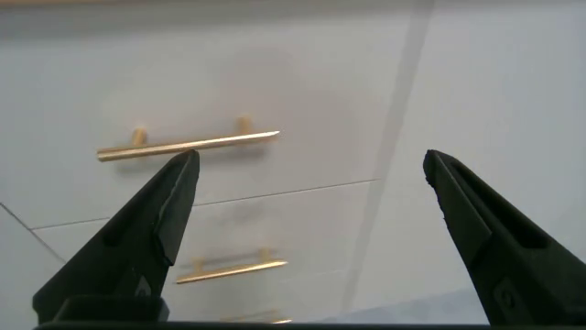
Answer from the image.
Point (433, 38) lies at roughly 27 centimeters from the camera.
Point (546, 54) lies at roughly 31 centimeters from the camera.
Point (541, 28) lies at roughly 28 centimeters from the camera.
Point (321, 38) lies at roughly 25 centimeters from the camera.
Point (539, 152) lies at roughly 43 centimeters from the camera.
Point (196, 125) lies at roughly 28 centimeters from the camera.
